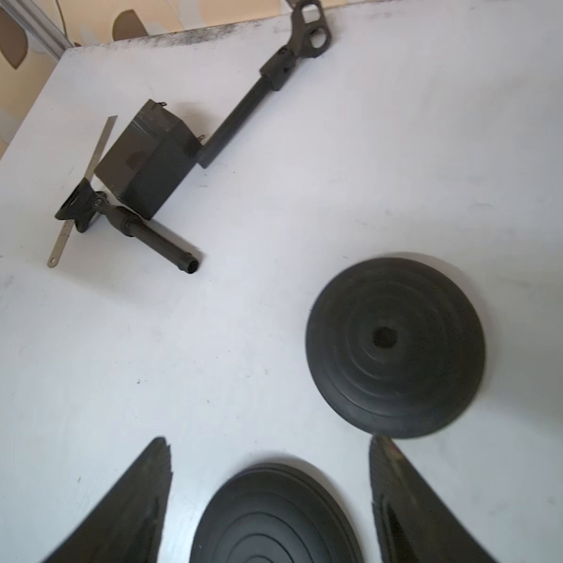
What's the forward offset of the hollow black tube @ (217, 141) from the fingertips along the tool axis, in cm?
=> 30.1cm
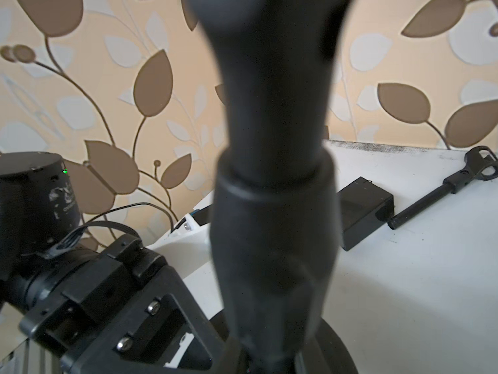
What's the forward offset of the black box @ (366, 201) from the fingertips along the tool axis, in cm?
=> 25.1cm
